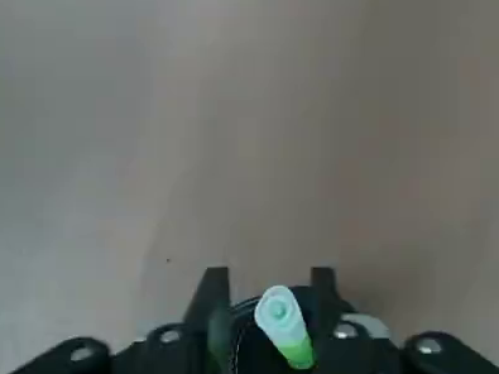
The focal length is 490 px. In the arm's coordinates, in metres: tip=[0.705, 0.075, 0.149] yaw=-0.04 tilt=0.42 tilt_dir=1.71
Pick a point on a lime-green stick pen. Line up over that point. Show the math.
Lime-green stick pen: pixel (284, 325)
Spot straight below the gripper: (272, 291)
Error right in the picture ≈ 0.003 m
Error up in the picture ≈ -0.010 m
Picture right, in the arm's axes = (cos(yaw), sin(yaw)) = (cos(-0.04), sin(-0.04)) = (0.999, -0.040)
Picture up, in the arm's axes = (-sin(yaw), cos(yaw)) = (0.040, 0.999)
Move = error right × picture right + error up × picture up = 0.003 × (0.999, -0.040) + (-0.010) × (0.040, 0.999) = (0.003, -0.010) m
Goal = tip + move = (0.705, 0.075) + (0.003, -0.010) = (0.708, 0.065) m
Distance to move = √(0.003² + (-0.010)²) = 0.010 m
Lined up to begin with (within 0.02 m)? 0.010 < 0.02, so yes
